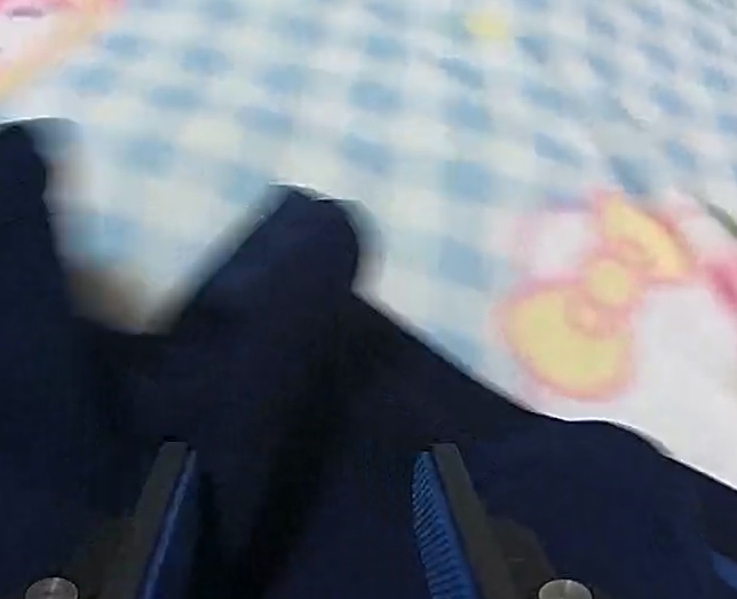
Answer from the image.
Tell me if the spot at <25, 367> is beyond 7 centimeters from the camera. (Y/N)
Y
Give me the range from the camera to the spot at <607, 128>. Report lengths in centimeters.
22.7 centimeters
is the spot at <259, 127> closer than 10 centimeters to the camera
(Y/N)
N
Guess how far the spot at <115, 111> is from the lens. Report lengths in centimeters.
20.4 centimeters
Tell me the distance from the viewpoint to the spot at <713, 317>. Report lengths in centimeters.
18.5 centimeters
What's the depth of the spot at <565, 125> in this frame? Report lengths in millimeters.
224 millimeters
